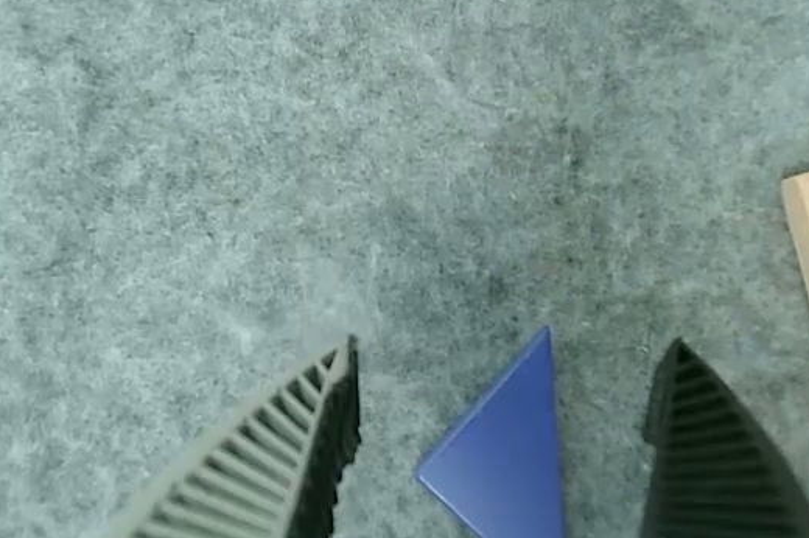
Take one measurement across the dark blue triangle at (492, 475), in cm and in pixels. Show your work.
Actual span ~ 3.4 cm
Edge pixels: (419, 480), (562, 471)
Span in pixels = sqrt((562 - 419)**2 + (480 - 471)**2) = 143 px
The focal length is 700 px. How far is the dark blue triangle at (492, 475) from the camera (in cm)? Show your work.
Depth = focal length * actual span / span in pixels = 700 * 3.4 / 143 = 16.6 cm
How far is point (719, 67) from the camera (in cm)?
18.8
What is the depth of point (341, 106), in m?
0.18
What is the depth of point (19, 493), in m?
0.17
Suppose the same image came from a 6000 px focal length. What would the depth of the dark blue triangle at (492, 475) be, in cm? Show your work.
Depth = focal length * actual span / span in pixels = 6000 * 3.4 / 143 = 142.7 cm
